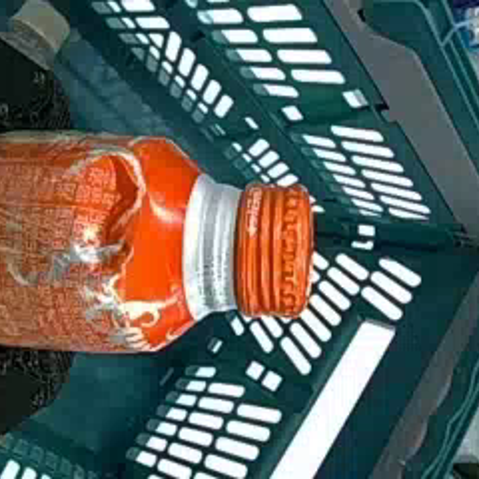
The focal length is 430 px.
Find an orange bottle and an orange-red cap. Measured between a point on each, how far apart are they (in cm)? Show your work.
Orange bottle: pixel (64, 244), depth ≈ 11.8 cm
Orange-red cap: pixel (274, 252), depth ≈ 12.4 cm
Gap across the image ≈ 5.8 cm
Depth gap = 12.4 − 11.8 = 0.6 cm
Distance = √(gap across the image² + depth gap²) = √(5.8² + 0.6²) = 5.8 cm
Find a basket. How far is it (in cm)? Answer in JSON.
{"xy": [318, 94], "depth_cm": 25.1}
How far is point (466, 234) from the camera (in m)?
0.270
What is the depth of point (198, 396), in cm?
36.3
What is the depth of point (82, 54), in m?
0.332
